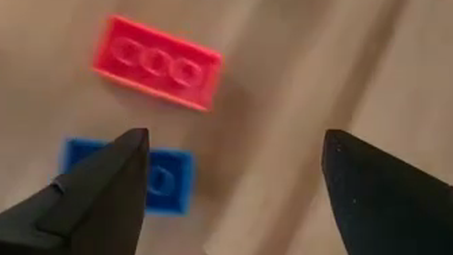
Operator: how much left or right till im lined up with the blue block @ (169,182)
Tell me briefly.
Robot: Approximately 1.1 inches left.
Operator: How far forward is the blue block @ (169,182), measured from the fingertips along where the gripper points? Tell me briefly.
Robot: Around 3.7 inches to go.
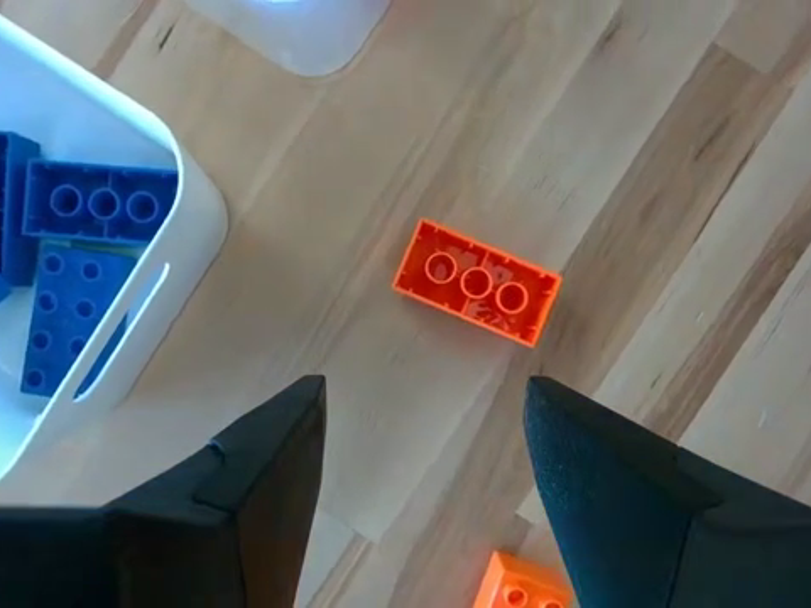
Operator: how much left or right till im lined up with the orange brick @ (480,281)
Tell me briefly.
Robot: Approximately 1.2 inches right.
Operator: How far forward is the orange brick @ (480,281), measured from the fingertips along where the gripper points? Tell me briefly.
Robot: Around 4.9 inches to go.
